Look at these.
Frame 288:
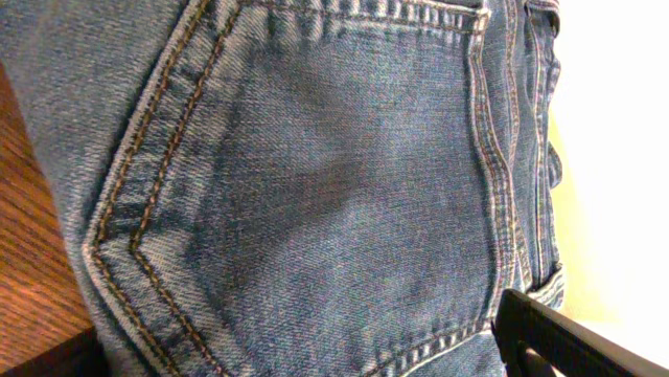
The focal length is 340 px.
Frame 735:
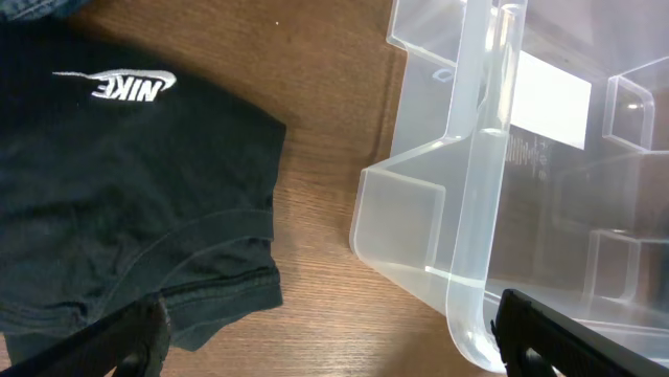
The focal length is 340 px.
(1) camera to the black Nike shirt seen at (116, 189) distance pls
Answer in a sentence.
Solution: In this image, the depth of the black Nike shirt seen at (116, 189) is roughly 0.166 metres.
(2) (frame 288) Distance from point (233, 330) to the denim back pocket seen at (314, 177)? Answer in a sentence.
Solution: The real-world distance between the denim back pocket seen at (314, 177) and point (233, 330) is approximately 0.045 metres.
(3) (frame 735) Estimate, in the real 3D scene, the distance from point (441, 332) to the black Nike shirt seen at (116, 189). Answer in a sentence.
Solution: Measured point to point, point (441, 332) and the black Nike shirt seen at (116, 189) are 0.262 metres apart.
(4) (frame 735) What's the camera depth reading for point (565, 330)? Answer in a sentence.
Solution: Point (565, 330) sits 0.069 metres from the camera.
